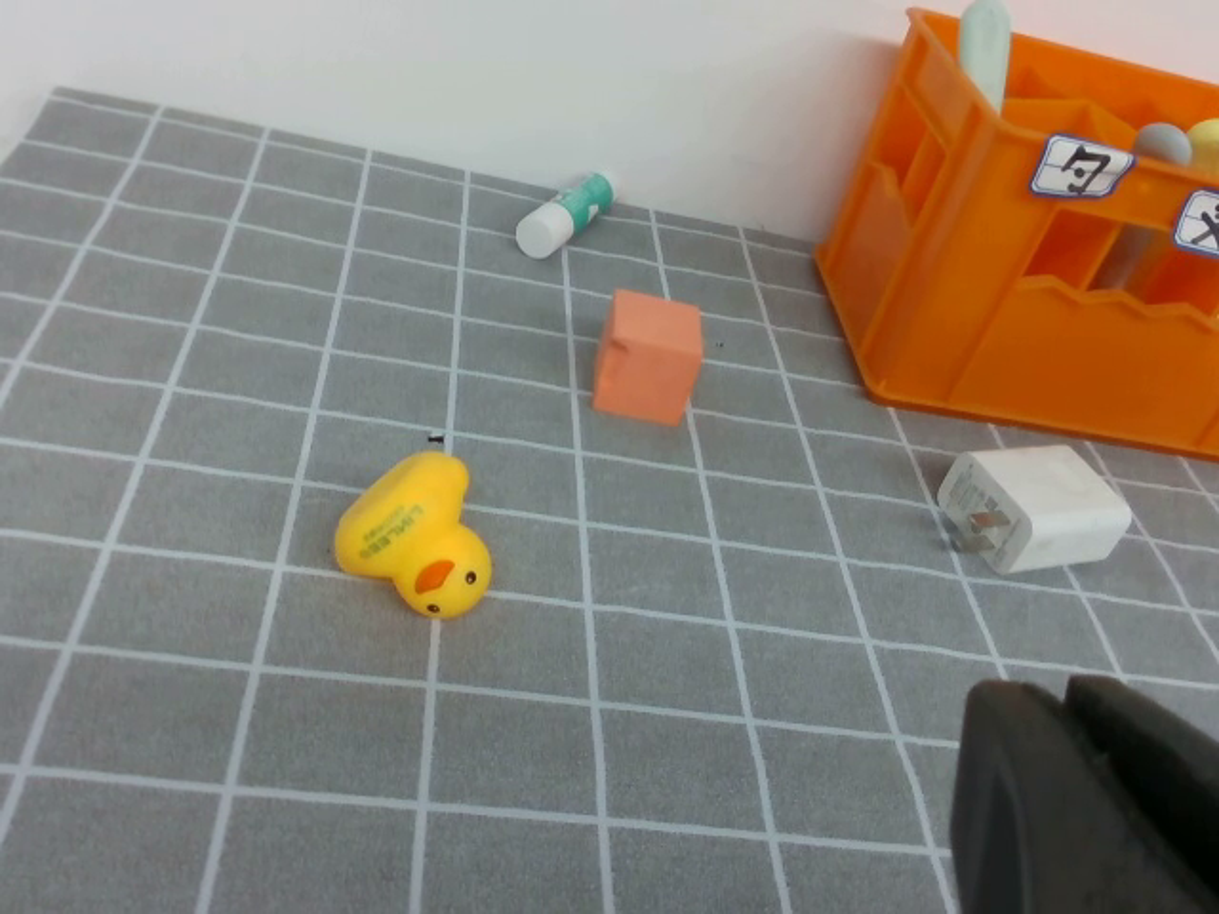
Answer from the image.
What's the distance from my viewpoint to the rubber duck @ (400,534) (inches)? 13.2 inches
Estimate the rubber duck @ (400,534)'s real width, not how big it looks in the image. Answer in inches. 1.7 inches
